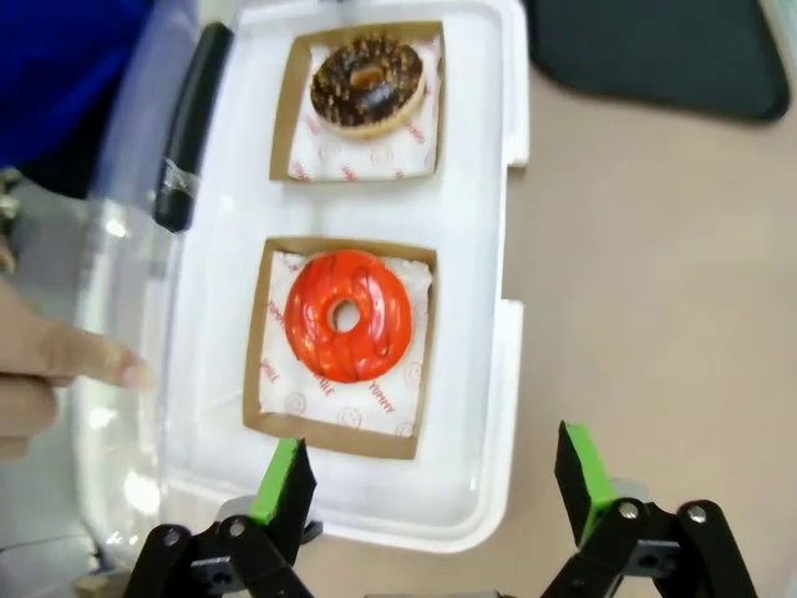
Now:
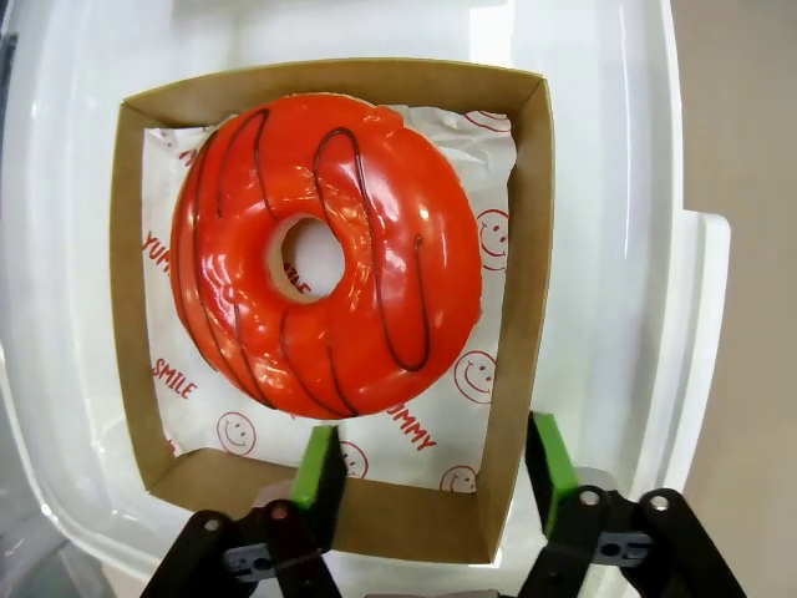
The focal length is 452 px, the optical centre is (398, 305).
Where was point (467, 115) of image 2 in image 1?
[412, 262]
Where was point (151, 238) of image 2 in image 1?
[271, 302]
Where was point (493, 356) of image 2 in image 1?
[421, 364]
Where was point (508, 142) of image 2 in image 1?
[427, 274]
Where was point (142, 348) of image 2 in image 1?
[258, 352]
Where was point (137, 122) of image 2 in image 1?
[271, 248]
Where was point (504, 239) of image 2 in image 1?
[426, 313]
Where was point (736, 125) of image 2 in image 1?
[549, 259]
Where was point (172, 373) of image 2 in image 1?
[269, 367]
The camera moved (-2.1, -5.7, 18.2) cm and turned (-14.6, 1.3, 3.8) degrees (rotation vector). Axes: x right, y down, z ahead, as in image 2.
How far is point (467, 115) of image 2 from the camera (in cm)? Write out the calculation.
Same point in image 1: (412, 262)
Lens distortion: too large to triangulate
Depth by eye ≈ 11.7 cm
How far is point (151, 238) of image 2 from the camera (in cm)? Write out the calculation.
Same point in image 1: (271, 302)
Lens distortion: too large to triangulate
Depth by eye ≈ 13.9 cm
